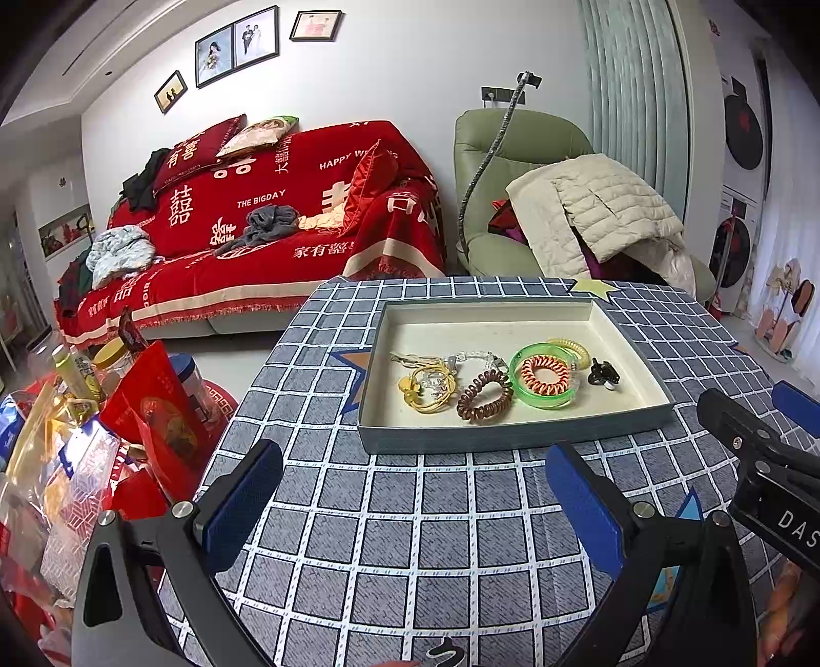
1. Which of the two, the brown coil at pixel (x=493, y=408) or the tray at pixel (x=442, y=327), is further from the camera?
tray
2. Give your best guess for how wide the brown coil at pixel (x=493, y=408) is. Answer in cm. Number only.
3.9
